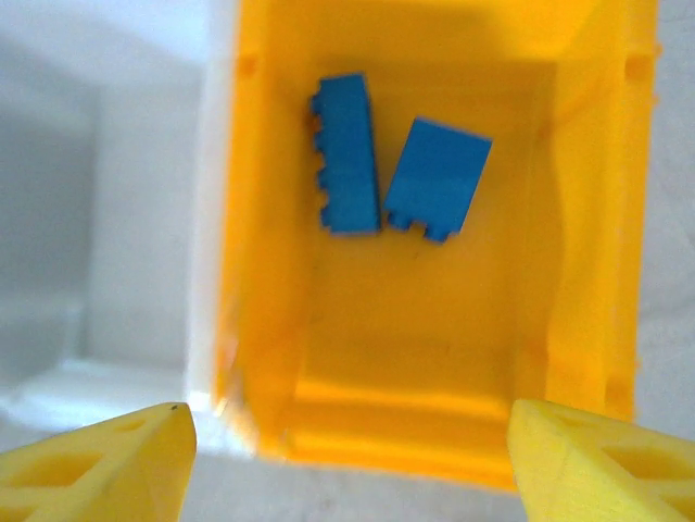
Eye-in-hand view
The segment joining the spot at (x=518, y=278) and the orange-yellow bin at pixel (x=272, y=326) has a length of 112 mm.
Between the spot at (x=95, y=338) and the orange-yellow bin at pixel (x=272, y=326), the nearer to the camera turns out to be the orange-yellow bin at pixel (x=272, y=326).
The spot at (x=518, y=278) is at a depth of 192 mm.
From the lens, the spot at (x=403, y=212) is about 167 mm away.
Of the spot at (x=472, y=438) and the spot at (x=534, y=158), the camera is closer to the spot at (x=472, y=438).
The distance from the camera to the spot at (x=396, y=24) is 142 mm.
